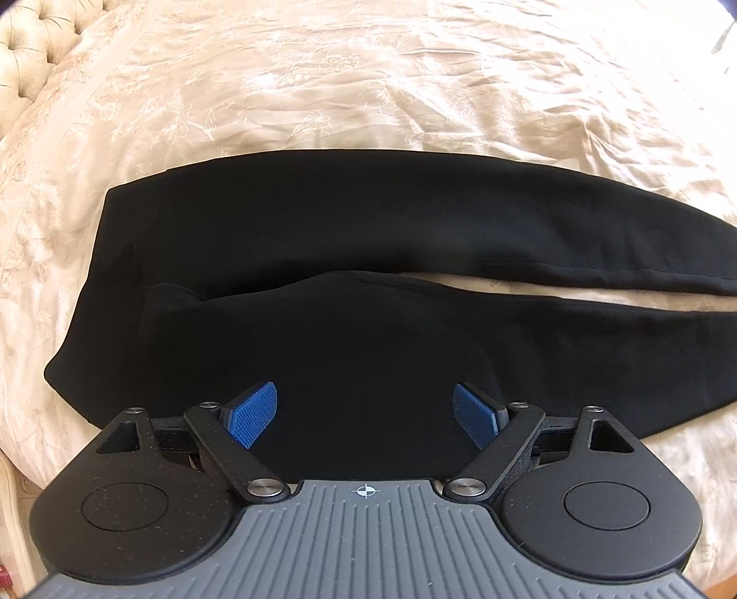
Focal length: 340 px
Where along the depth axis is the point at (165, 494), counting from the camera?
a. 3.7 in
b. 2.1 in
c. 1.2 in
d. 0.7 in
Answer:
b
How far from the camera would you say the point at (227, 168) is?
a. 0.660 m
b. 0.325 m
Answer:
b
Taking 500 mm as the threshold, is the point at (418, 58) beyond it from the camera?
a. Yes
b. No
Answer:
b
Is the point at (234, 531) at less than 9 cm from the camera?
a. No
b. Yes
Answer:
b
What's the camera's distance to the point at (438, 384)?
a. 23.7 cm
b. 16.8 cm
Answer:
a
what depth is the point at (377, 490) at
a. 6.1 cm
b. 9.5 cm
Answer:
a
